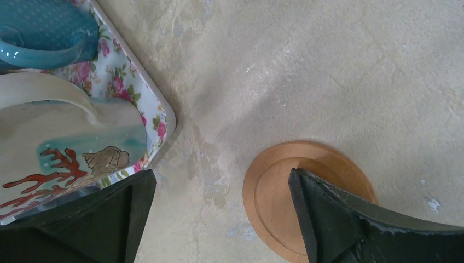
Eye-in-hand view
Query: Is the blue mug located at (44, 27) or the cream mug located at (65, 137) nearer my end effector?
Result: the cream mug
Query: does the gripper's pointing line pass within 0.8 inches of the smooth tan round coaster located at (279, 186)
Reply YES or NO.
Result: NO
